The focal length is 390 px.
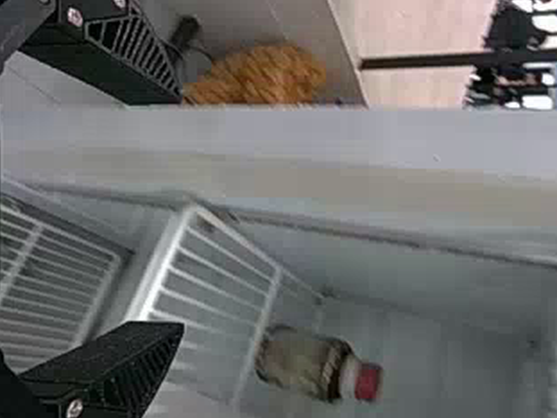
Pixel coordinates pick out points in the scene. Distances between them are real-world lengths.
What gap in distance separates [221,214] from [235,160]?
4.10 inches

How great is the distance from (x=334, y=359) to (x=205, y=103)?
921mm

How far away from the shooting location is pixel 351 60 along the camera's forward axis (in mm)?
1152

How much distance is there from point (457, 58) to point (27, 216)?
3.782ft

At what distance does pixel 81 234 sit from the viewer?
0.733 meters

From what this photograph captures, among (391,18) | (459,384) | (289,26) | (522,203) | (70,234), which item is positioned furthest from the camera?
(391,18)

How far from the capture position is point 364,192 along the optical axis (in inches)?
8.75

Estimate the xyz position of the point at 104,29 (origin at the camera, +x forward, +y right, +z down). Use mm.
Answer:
(127, -53, -55)

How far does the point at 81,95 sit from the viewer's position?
3.492 ft

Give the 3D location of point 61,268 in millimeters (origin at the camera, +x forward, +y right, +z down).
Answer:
(733, -378, 104)

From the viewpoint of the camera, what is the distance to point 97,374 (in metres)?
0.119

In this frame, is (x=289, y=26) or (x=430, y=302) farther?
(x=289, y=26)

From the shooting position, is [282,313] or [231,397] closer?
[231,397]

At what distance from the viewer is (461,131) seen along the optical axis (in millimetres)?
178

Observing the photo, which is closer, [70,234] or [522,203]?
[522,203]

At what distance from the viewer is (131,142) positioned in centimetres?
29.4

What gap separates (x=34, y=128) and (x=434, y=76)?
211.4cm

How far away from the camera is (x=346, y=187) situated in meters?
0.224

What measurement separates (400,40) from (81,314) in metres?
1.423

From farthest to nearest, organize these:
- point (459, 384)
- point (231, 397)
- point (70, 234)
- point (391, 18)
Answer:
point (391, 18), point (70, 234), point (459, 384), point (231, 397)

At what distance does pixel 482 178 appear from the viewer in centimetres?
16.9

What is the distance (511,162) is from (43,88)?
3.564ft

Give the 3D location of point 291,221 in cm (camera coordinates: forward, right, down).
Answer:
(30.2, 1.1, 1.0)
